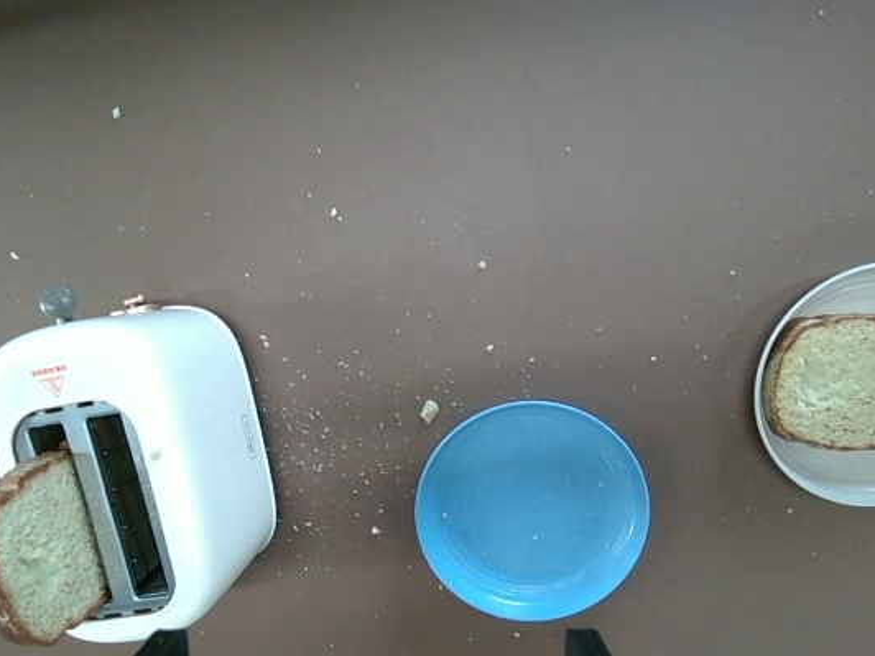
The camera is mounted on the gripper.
If the photo were rotated 360 degrees, which side would the toaster end up on, right or left?
Left
If the robot kept only the right half of the image, would the toaster still be visible?
No
